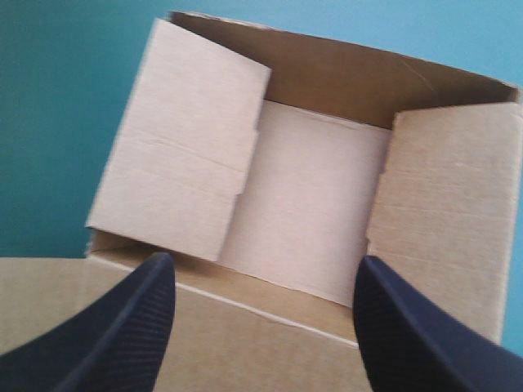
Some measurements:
- Quick one: depth of the box at pixel x=211, y=187?
[A] 818 mm
[B] 321 mm
[C] 513 mm
- [B]
- Tell me the sideways offset of the box at pixel x=211, y=187 relative to the end effector.
[A] right 41 mm
[B] left 41 mm
- [B]
